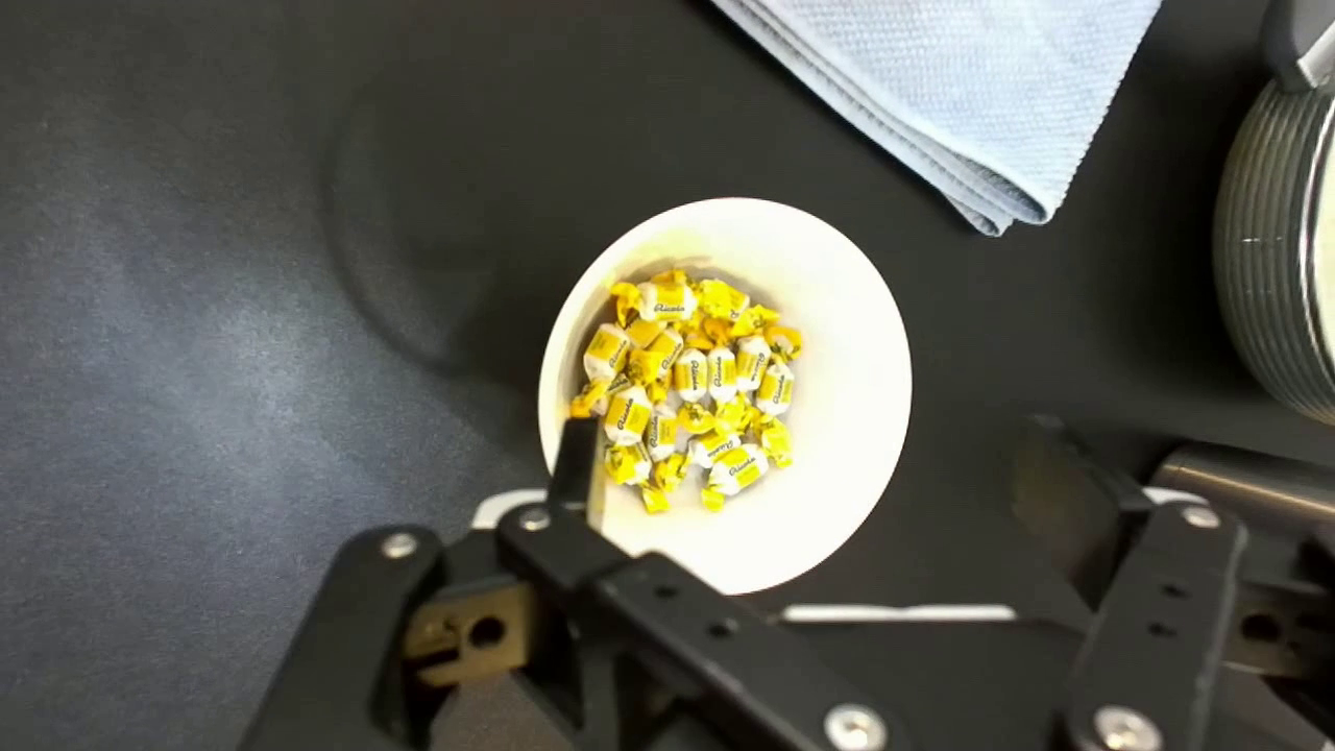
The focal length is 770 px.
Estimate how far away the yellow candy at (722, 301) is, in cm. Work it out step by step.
Actual size ≈ 2.5 cm
Endpoints: (697, 287), (742, 313)
Apparent size = √((742 - 697)² + (313 - 287)²) = 52 px
Distance from the camera = focal length × actual size / apparent size = 770 × 2.5 / 52 = 37.0 cm
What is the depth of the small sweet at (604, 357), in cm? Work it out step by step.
Actual size ≈ 2.5 cm
Endpoints: (594, 378), (620, 327)
Apparent size = √((620 - 594)² + (378 - 327)²) = 57 px
Distance from the camera = focal length × actual size / apparent size = 770 × 2.5 / 57 = 33.8 cm
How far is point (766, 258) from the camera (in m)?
0.342
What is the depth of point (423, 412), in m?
0.344
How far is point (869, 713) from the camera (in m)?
0.071
